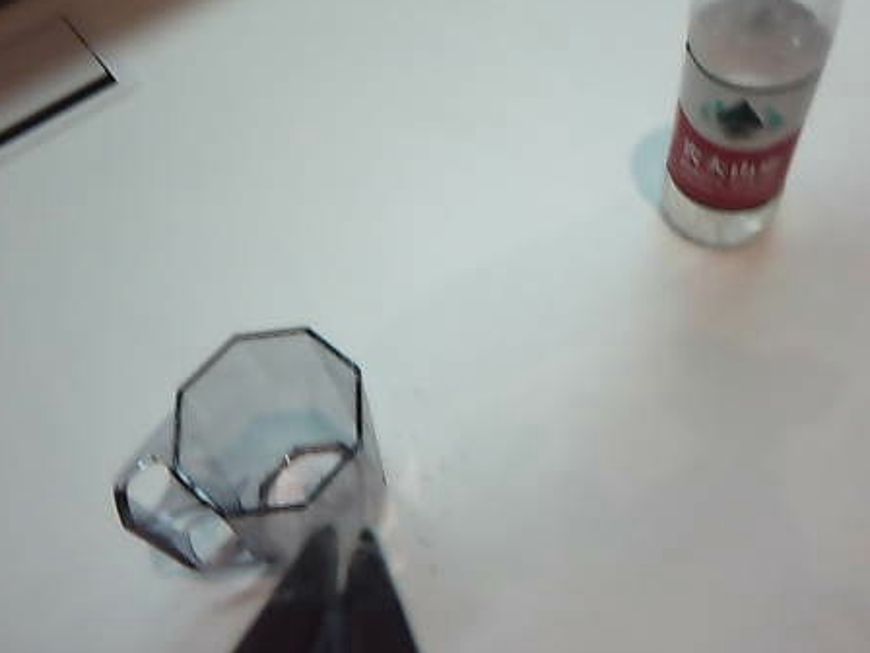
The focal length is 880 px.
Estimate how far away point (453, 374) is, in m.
0.476
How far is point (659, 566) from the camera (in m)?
0.408
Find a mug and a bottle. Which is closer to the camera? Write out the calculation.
Mug: at (265, 453), depth: about 44.8 cm
Bottle: at (766, 6), depth: about 37.1 cm
Compare the depths: 37.1 < 44.8
Closer to the camera: bottle
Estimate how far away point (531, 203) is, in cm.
54.0
